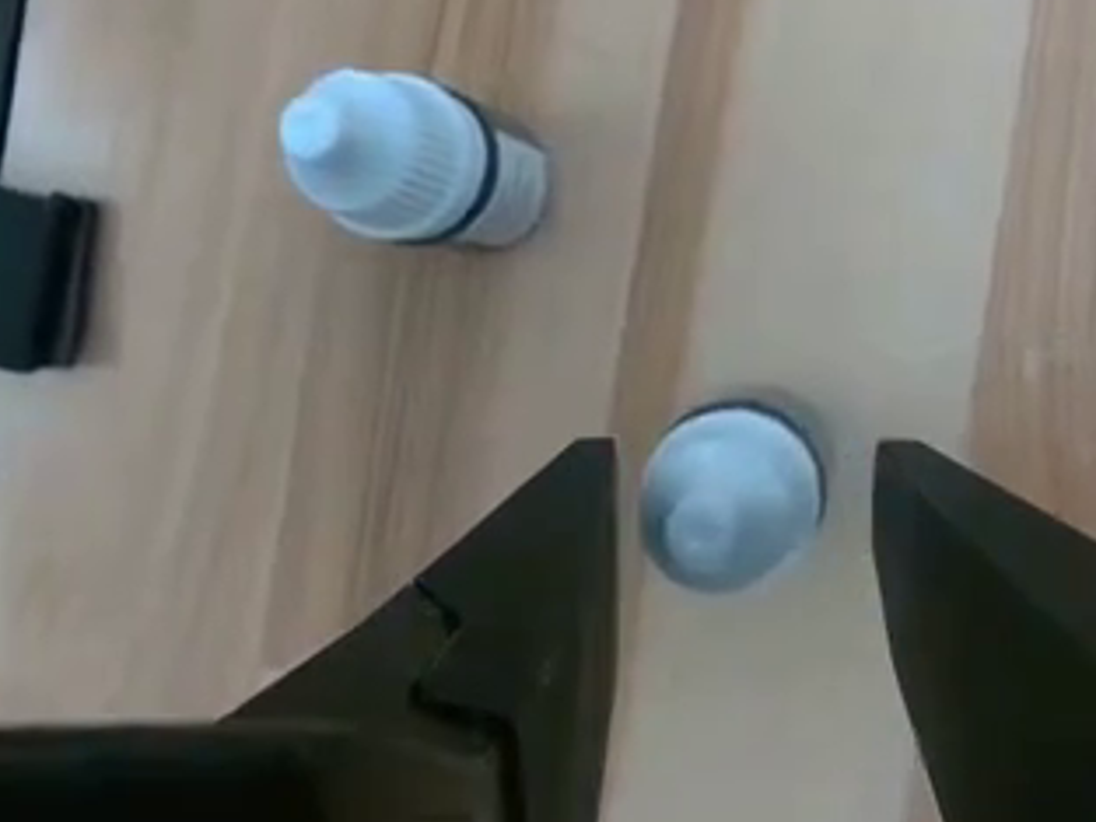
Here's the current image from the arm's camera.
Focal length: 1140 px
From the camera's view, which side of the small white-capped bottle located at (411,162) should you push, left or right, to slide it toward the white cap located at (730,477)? left
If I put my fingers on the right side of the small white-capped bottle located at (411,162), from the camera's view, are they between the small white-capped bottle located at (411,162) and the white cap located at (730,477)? yes
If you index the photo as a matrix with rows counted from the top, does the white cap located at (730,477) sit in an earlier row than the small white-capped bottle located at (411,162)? no
